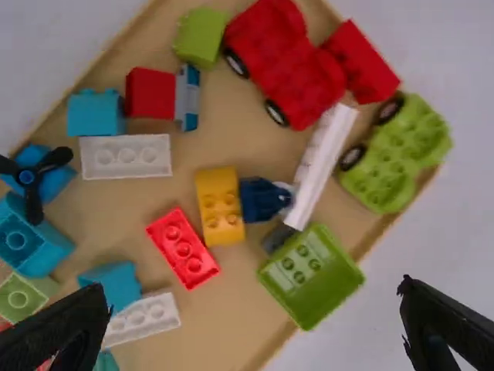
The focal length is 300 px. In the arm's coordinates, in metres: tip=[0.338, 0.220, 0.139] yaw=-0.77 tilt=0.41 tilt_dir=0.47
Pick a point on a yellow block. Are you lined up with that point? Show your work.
Yellow block: at (219, 205)
Where the gripper would land: (229, 220)
Gap right in the image ≈ -0.008 m
Gap up in the image ≈ 0.011 m
Image right, in the arm's axes = (cos(yaw), sin(yaw)) = (cos(-0.77), sin(-0.77)) = (0.718, -0.696)
Image up, in the arm's axes = (-sin(yaw), cos(yaw)) = (0.696, 0.718)
Move = gap right × image right + gap up × image up = -0.008 × (0.718, -0.696) + 0.011 × (0.696, 0.718) = (0.002, 0.013) m
Goal = tip + move = (0.338, 0.220) + (0.002, 0.013) = (0.340, 0.233) m
Distance to move = √(0.002² + 0.013²) = 0.013 m
Lined up (within 0.02 m)? 0.013 < 0.02, so yes
